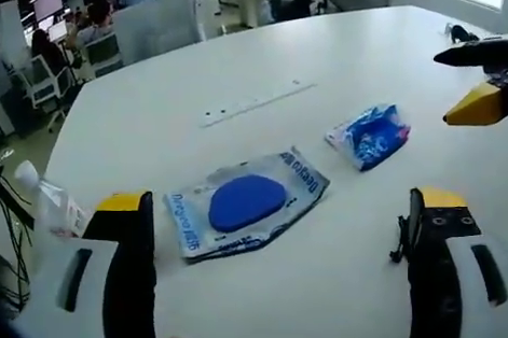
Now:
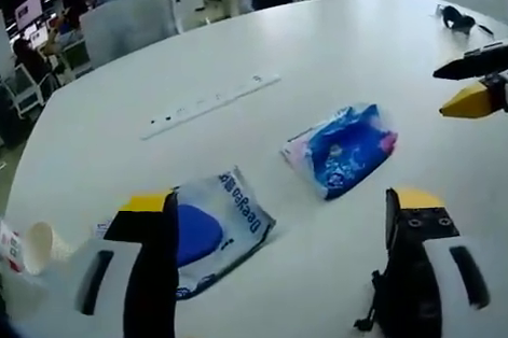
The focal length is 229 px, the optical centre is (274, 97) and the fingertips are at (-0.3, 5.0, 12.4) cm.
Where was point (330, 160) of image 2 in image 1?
[363, 143]
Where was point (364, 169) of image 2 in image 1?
[386, 151]
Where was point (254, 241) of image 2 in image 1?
[313, 198]
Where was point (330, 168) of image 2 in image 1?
[363, 149]
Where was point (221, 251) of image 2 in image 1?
[287, 207]
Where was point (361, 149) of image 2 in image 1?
[384, 137]
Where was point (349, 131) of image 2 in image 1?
[376, 124]
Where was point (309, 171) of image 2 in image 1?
[350, 150]
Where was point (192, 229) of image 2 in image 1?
[260, 194]
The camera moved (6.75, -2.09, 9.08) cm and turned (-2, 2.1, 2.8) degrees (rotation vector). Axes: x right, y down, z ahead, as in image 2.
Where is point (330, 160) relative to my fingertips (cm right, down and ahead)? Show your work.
Same point in image 1: (363, 143)
Lens distortion: small
With the camera's turn undone = (363, 143) rotated by (2, -2.1, -2.8) degrees = (355, 130)
Shift in y = 130 - 160 = -30 px
Pixels from centre = 130 - 97 = 33 px
Depth = (focal length * move down - pixels from centre * move ahead) / shift = (229 * (-2.09) - 33 * 9.08) / (-30) = (-478.61 - 299.64) / (-30) = -778.25 / (-30) = 25.9 cm
Right of the camera: about 6.7 cm
Down from the camera: about 7.6 cm
Offset = (right, down, depth) - fingertips = (6.7, 7.6, 25.9) - (-0.3, 5.0, 12.4) = (7.0, 2.6, 13.5) cm
Between the fingers? no
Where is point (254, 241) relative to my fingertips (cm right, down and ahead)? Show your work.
Same point in image 1: (313, 198)
Lens distortion: too large to triangulate
Depth: about 19.3 cm
Right of the camera: about -2.0 cm
Down from the camera: about 14.3 cm
Offset = (right, down, depth) - fingertips = (-2.0, 14.3, 19.3) - (-0.3, 5.0, 12.4) = (-1.7, 9.3, 6.9) cm
Between the fingers? no
